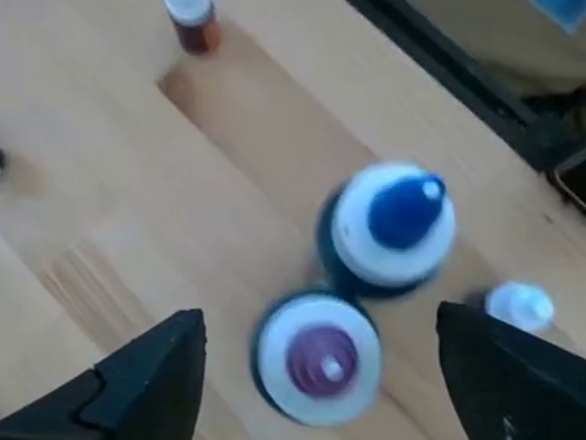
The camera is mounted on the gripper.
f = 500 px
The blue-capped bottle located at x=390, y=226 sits 9.4 cm from the camera.
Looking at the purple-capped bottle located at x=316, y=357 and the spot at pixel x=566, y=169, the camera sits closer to the purple-capped bottle located at x=316, y=357.
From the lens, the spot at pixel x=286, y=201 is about 19.8 cm away.
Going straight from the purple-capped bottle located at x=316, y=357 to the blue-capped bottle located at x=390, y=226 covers 2.8 cm.
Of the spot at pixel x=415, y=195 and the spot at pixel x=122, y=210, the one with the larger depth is the spot at pixel x=122, y=210.
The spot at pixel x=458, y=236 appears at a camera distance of 19.6 cm.
